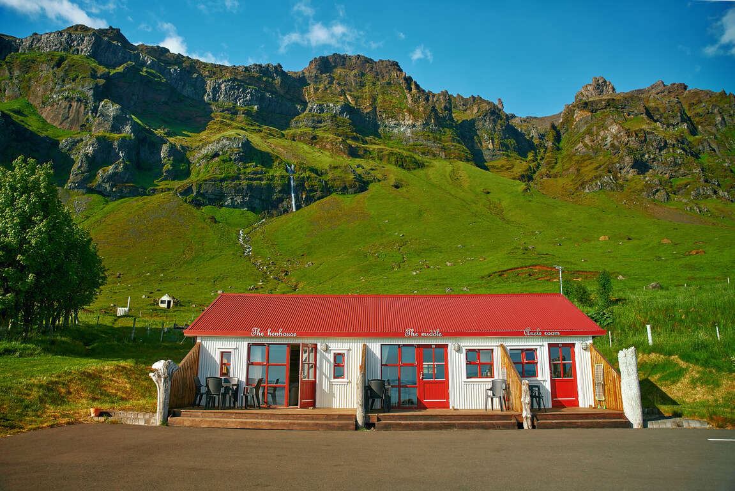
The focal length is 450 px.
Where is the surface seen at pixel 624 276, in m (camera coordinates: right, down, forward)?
(37.58, 4.53, 66.44)

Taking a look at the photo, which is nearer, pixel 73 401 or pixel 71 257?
pixel 73 401

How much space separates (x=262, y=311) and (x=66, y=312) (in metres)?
25.3

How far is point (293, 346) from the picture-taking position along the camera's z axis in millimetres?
21938

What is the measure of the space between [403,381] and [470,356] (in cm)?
339

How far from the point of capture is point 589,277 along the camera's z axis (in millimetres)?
67062

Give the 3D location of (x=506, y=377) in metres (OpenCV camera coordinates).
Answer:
(6.32, 6.02, 20.70)

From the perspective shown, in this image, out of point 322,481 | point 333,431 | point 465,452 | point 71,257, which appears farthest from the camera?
point 71,257

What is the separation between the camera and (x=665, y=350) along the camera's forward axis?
26.1 m

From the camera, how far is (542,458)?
11.6 metres

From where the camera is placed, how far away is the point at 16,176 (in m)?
33.2

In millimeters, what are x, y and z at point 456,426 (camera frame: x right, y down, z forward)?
(3417, 6945, 17469)

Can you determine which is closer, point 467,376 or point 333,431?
point 333,431

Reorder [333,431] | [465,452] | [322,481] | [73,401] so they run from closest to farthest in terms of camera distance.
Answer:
[322,481], [465,452], [333,431], [73,401]

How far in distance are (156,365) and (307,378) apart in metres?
6.47

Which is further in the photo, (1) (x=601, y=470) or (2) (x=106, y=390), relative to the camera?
(2) (x=106, y=390)

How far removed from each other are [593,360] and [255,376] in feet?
52.2

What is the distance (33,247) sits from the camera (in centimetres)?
3075

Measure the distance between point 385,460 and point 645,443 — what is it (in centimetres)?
838

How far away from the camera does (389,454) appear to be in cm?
1231

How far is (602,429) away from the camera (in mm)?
17141

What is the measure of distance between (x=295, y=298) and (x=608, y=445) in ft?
56.4

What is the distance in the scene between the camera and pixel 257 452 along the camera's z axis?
40.9ft
